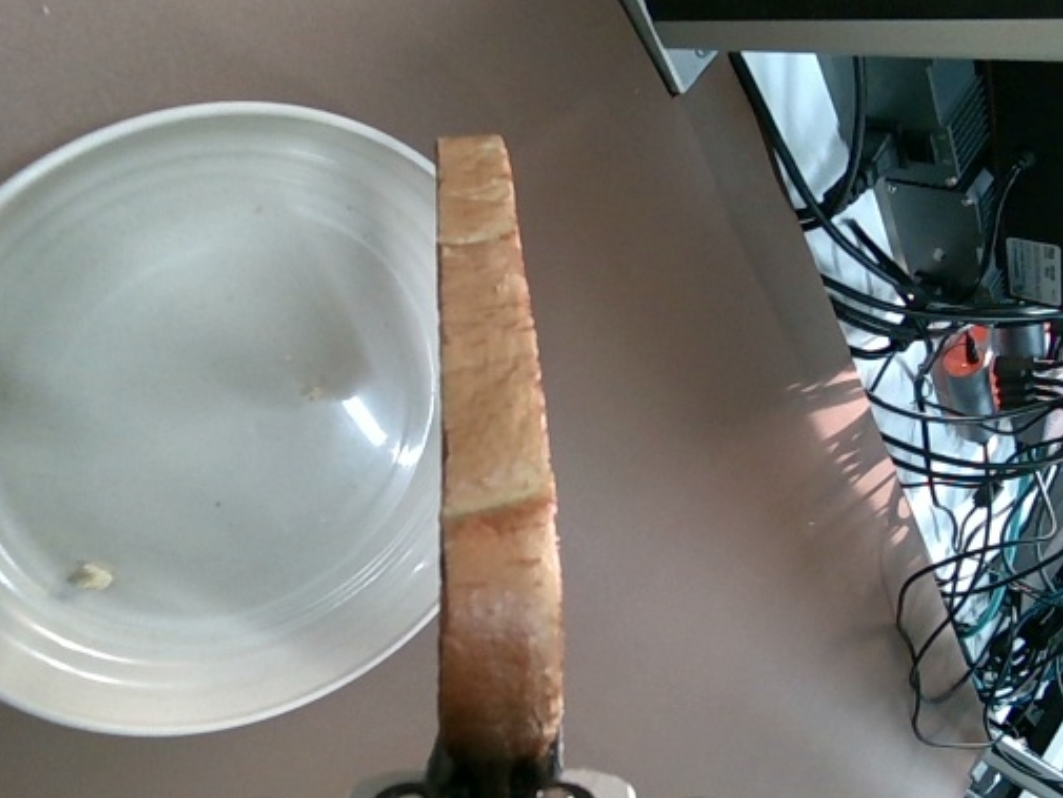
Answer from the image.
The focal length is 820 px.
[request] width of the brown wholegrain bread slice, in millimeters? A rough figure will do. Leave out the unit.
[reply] 17
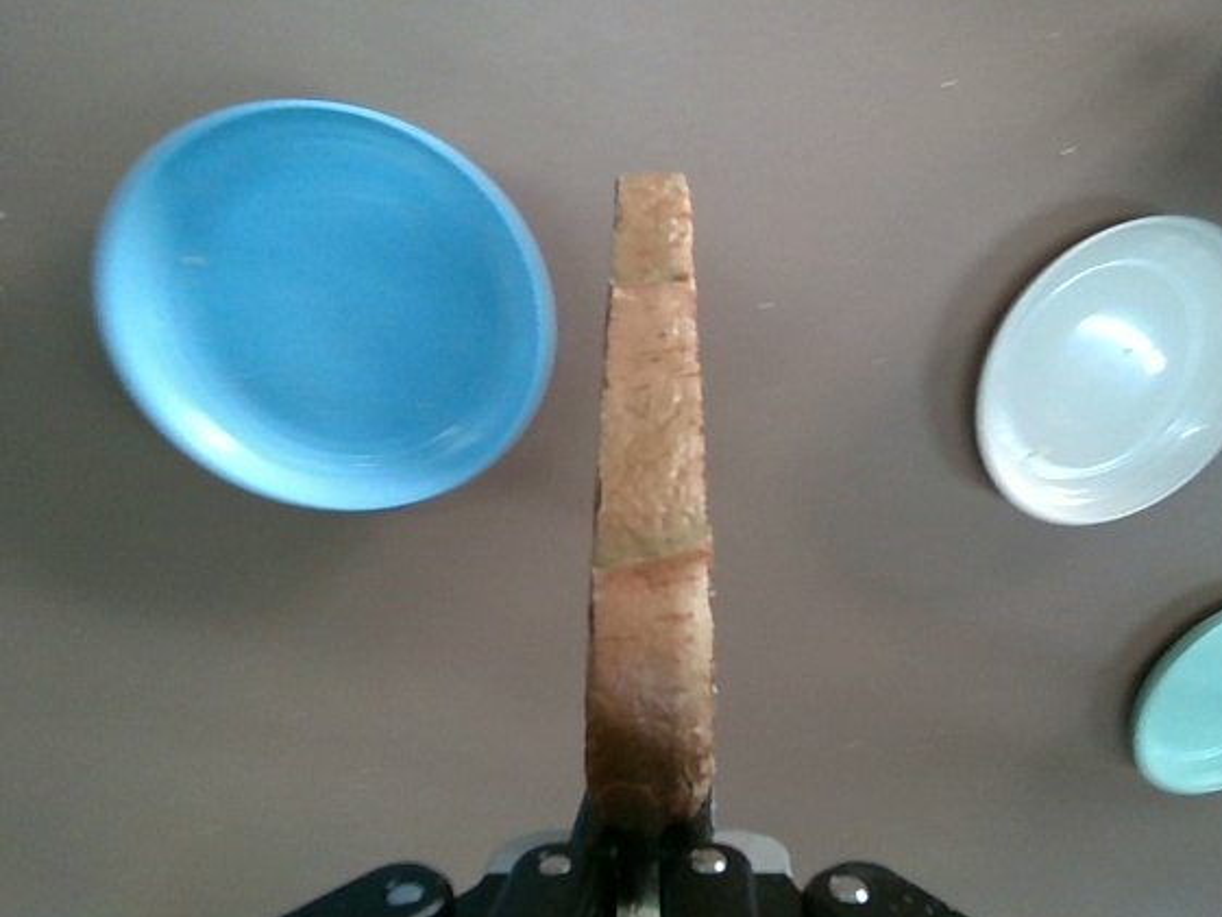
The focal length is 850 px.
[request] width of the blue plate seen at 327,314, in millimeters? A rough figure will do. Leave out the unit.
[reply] 202
